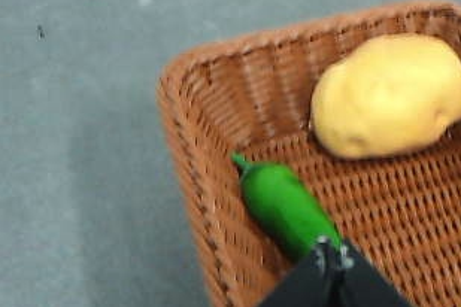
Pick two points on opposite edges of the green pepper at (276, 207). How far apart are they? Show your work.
Actual size ~ 2.9 cm
Endpoints: (258, 223), (303, 186)
Size in pixels = sqrt((303 - 258)**2 + (223 - 186)**2) = 58 px
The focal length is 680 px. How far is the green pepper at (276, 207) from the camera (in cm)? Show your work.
Distance = focal length * actual size / size in pixels = 680 * 2.9 / 58 = 34.0 cm
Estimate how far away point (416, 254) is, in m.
0.348
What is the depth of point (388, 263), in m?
0.343
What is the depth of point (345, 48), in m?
0.407
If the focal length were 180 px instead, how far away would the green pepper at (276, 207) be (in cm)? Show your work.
Distance = focal length * actual size / size in pixels = 180 * 2.9 / 58 = 9.0 cm
